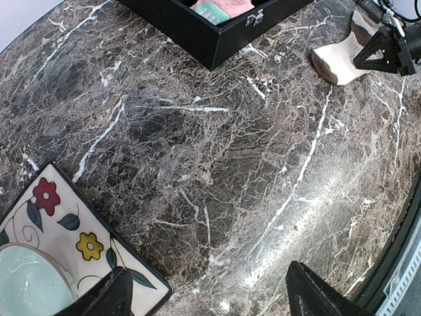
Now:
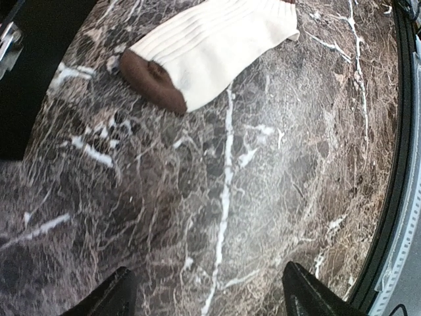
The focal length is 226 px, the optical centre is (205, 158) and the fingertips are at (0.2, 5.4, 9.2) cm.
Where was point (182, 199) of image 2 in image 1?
[293, 132]
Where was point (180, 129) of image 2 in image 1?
[301, 101]
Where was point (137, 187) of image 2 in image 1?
[273, 115]
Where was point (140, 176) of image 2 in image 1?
[277, 110]
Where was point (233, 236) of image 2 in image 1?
[312, 168]
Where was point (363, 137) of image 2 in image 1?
[392, 160]
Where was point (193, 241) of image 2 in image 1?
[291, 158]
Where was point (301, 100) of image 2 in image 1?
[361, 120]
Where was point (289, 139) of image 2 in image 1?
[351, 135]
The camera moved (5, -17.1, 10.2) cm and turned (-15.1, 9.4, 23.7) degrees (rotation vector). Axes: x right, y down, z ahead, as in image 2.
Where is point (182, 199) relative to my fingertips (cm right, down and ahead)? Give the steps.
Match in image 1: (293, 132)
Lens distortion: small
Without the rotation = (293, 132) rotated by (15.1, -9.4, -23.7) degrees = (228, 44)
Shift in y = 44 - 199 = -155 px
Pixels from centre = 44 - 158 = -114 px
Depth = (focal length × move down - pixels from centre × move ahead) / shift = (226 × (-17.1) - (-114) × 10.2) / (-155) = (-3864.6 - (-1162.8)) / (-155) = -2701.8 / (-155) = 17.4 cm
Right of the camera = (x - centre x) × depth / focal length = (182 - 205) × 17.4 / 226 = -1.8 cm
Down from the camera = (y - centre y) × depth / focal length = (199 - 158) × 17.4 / 226 = 3.2 cm
From the fingertips = (right, down, depth) - fingertips = (-1.8, 3.2, 17.4) - (0.2, 5.4, 9.2) = (-2.0, -2.2, 8.2) cm
Between the fingers? no
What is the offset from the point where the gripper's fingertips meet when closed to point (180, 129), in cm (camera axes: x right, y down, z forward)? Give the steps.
Match in image 1: (301, 101)
Lens distortion: too large to triangulate
Depth ≈ 16.9 cm
Right of the camera = (x - centre x) × depth / focal length = (180 - 205) × 16.9 / 226 = -1.9 cm
Down from the camera = (y - centre y) × depth / focal length = (129 - 158) × 16.9 / 226 = -2.2 cm
From the fingertips = (right, down, depth) - fingertips = (-1.9, -2.2, 16.9) - (0.2, 5.4, 9.2) = (-2.1, -7.6, 7.7) cm
Between the fingers? no
